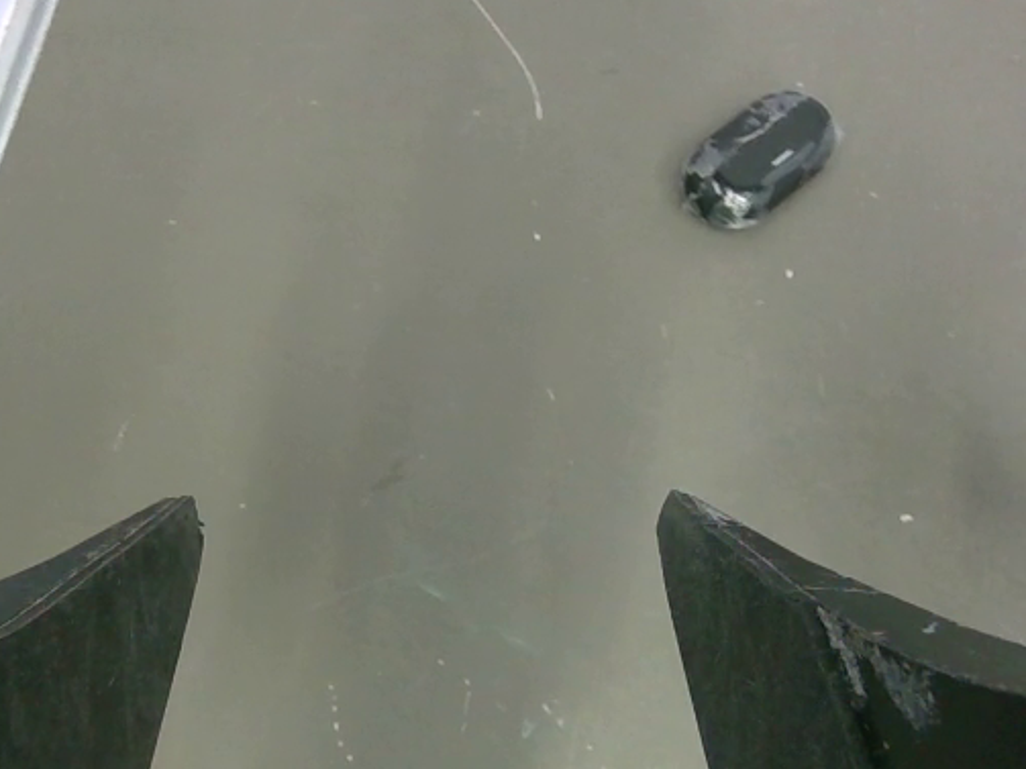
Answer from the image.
Before I do anything, I need to know how wide the small dark oval case is. -> The physical width of the small dark oval case comes out to 3.9 centimetres.
What is the maximum extent of the small dark oval case? -> Lengthwise, the small dark oval case comes in at around 6.6 centimetres.
